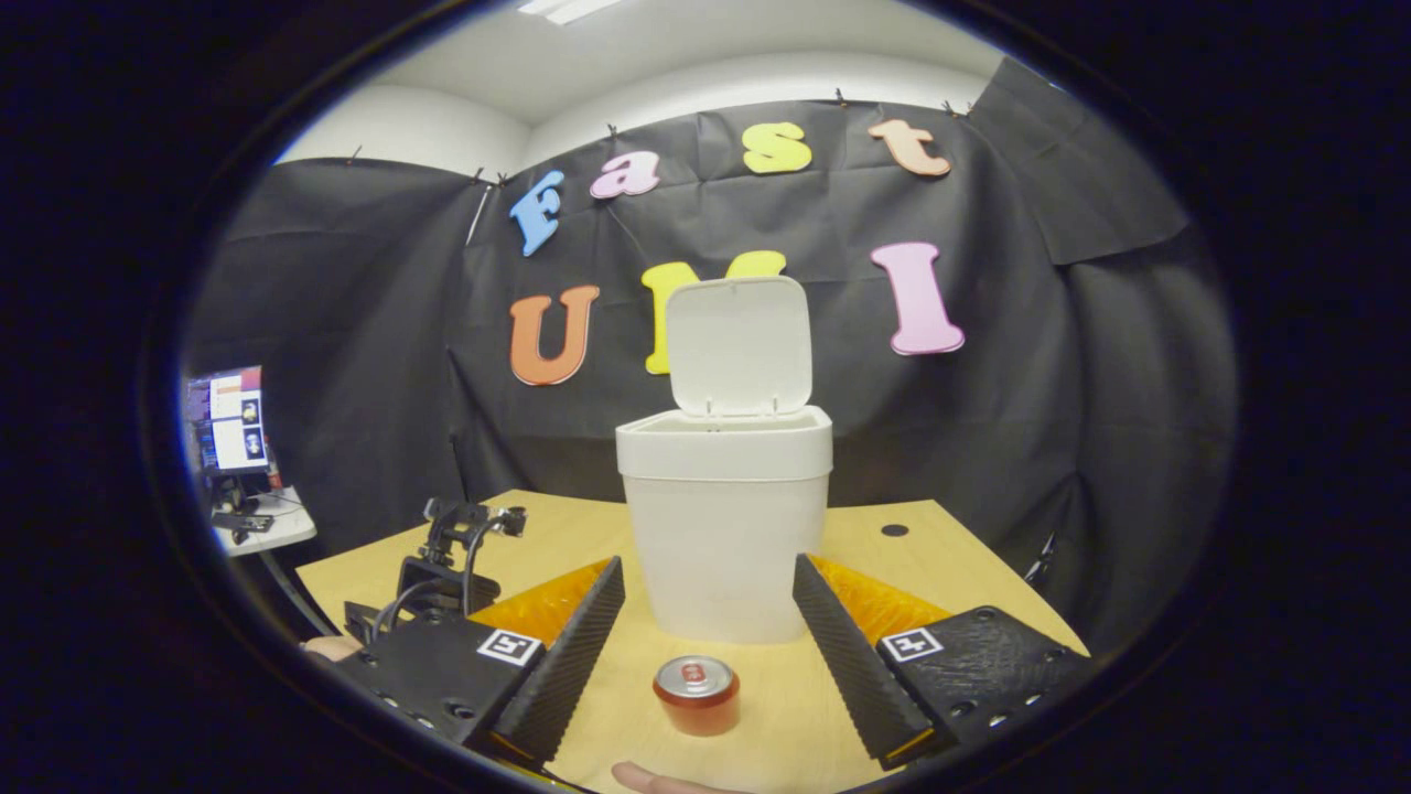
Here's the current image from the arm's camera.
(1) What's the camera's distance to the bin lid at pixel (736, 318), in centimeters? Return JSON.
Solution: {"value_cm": 45.2}
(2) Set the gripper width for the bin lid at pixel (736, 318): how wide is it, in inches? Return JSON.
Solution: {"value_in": 7.6}
